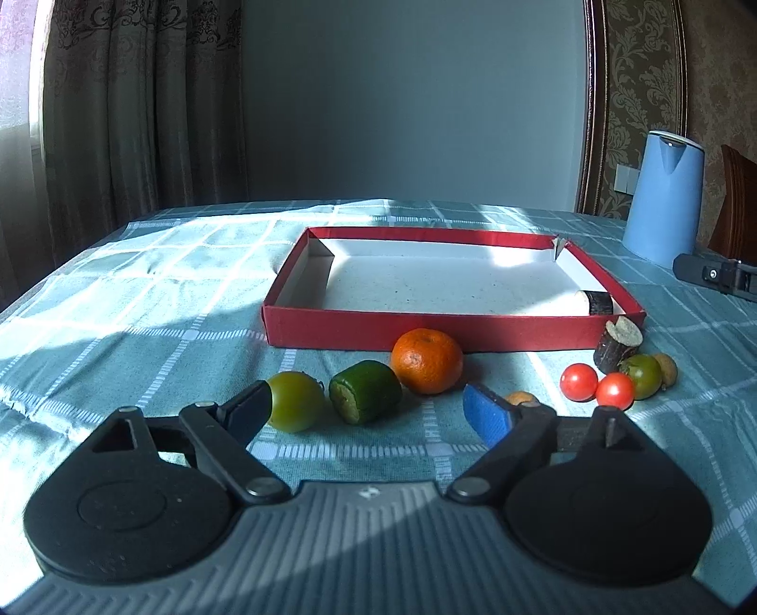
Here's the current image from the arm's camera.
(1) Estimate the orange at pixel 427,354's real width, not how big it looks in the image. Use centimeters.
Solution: around 4.5 centimeters
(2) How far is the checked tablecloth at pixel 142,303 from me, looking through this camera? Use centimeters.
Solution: around 29.9 centimeters
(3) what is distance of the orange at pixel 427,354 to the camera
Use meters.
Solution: around 0.204 meters
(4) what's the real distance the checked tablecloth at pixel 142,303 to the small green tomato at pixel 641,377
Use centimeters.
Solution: around 42.9 centimeters
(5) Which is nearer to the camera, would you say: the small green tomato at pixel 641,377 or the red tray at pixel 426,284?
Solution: the small green tomato
